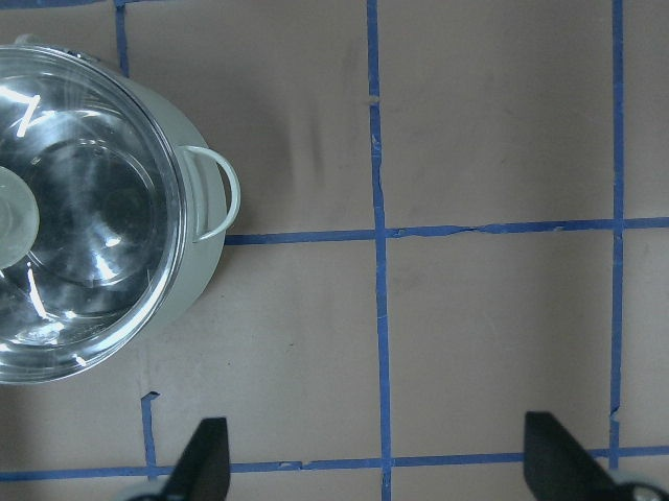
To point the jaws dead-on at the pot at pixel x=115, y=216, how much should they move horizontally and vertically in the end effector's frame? 21.3 centimetres to the left / 6.3 centimetres up
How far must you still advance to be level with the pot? 28.5 centimetres
